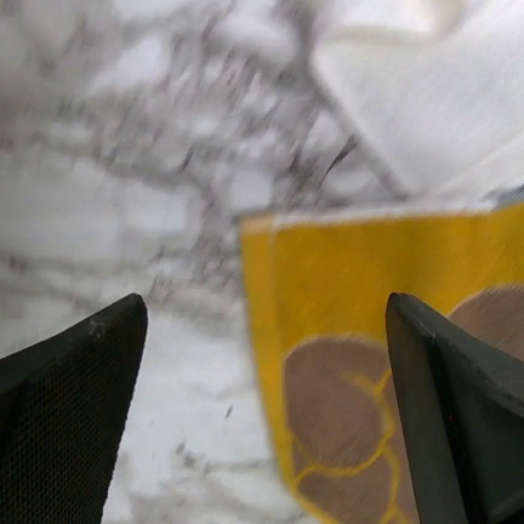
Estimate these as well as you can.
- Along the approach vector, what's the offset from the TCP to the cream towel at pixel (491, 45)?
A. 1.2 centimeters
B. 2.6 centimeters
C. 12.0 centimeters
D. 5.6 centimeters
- C
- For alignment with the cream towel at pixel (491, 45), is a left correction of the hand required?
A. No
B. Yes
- A
